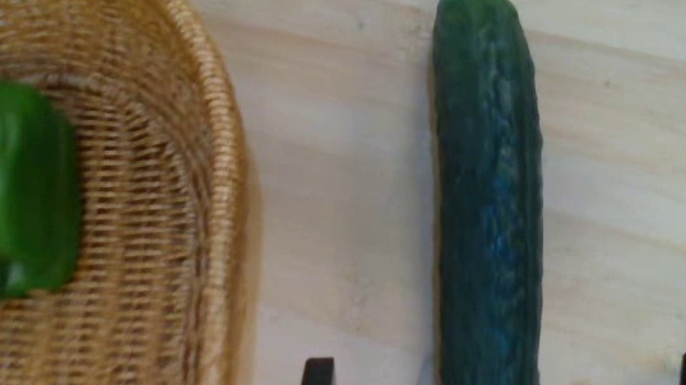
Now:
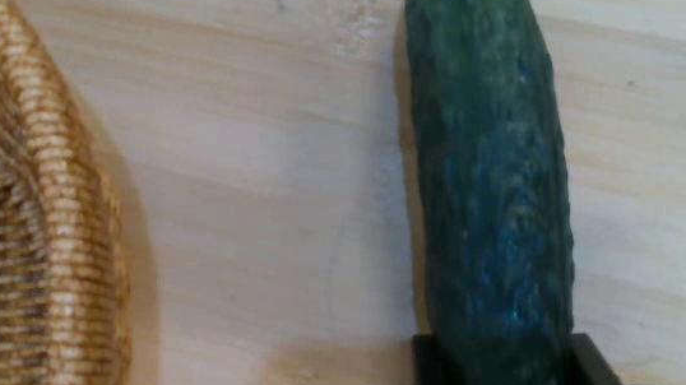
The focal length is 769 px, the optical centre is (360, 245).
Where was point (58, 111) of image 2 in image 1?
[222, 78]
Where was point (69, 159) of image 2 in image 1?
[229, 107]
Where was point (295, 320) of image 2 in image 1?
[358, 243]
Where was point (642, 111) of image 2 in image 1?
[615, 103]
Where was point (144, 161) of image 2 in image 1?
[258, 130]
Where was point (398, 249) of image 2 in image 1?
[434, 195]
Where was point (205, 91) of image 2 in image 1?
[303, 82]
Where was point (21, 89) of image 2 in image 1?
[201, 64]
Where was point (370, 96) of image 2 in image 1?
[420, 88]
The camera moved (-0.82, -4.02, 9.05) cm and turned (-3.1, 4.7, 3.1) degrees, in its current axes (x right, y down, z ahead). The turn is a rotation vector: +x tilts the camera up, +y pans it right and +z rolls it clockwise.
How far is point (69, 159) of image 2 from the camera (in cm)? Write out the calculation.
In image 1: (229, 107)
Lens distortion: small
With the camera's turn undone = (229, 107) rotated by (3.1, -4.7, -3.1) degrees = (152, 70)
Disparity in y = 70 - 159 = -89 px
Pixels from centre = 70 - 245 = -175 px
Depth = (focal length × move down - pixels from centre × move ahead) / disparity = (769 × (-4.02) - (-175) × 9.05) / (-89) = (-3091.38 - (-1583.75)) / (-89) = -1507.63 / (-89) = 16.9 cm
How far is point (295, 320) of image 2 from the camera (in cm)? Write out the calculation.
In image 1: (358, 243)
Lens distortion: small
With the camera's turn undone = (358, 243) rotated by (3.1, -4.7, -3.1) degrees = (293, 203)
Disparity in y = 203 - 320 = -117 px
Pixels from centre = 203 - 245 = -42 px
Depth = (focal length × move down - pixels from centre × move ahead) / disparity = (769 × (-4.02) - (-42) × 9.05) / (-117) = (-3091.38 - (-380.1)) / (-117) = -2711.28 / (-117) = 23.2 cm
